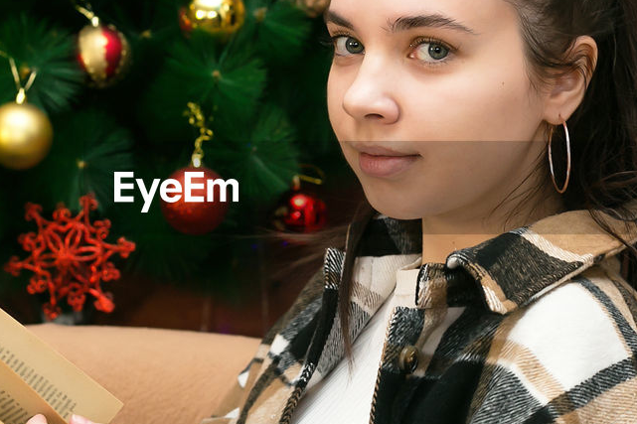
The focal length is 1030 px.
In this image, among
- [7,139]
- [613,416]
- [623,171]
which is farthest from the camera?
[7,139]

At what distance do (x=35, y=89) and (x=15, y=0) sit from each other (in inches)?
4.6

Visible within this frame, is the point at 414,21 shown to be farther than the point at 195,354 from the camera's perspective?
No

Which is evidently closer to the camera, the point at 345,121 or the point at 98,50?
the point at 345,121

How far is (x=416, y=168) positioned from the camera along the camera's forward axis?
69cm

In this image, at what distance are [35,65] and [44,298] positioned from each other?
0.32m

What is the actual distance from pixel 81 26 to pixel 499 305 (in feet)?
2.43

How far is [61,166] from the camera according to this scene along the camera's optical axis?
114cm

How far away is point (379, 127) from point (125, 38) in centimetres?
57

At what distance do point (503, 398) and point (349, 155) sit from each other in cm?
20

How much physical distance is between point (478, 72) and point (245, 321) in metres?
0.82

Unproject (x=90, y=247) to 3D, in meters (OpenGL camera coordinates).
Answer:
(-0.26, -0.04, -1.14)

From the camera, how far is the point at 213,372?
115 centimetres

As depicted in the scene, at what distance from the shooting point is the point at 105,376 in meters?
1.12

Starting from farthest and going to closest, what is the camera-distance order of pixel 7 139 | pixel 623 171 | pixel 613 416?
pixel 7 139
pixel 623 171
pixel 613 416

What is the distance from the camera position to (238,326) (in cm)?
144

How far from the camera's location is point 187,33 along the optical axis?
112cm

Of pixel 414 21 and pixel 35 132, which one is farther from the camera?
pixel 35 132

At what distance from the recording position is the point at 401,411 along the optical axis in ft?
2.28

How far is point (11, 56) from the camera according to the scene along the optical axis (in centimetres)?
109

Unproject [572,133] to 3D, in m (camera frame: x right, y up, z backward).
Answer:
(0.18, 0.06, -0.75)

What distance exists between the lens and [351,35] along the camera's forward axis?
713 millimetres

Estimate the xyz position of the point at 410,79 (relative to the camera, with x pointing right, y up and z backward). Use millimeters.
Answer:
(60, 87, -674)
